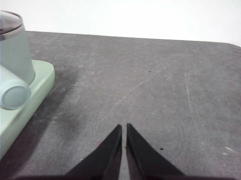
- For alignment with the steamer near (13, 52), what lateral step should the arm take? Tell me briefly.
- 14.7 cm left to line up with the steamer near (13, 52).
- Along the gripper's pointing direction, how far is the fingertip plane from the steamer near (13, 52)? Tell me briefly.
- It's 12.6 cm.
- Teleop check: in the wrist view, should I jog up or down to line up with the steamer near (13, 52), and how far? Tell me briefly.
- Roughly 3.6 cm up.
